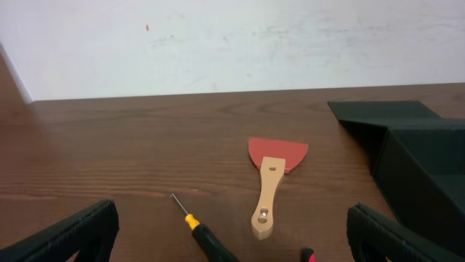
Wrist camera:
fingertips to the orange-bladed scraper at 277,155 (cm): 27.6
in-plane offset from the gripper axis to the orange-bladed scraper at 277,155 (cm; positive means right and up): [6.6, -12.0]
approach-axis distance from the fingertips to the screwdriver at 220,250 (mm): 90
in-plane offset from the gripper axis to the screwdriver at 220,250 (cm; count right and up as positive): [-1.3, -14.1]
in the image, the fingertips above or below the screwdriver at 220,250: above
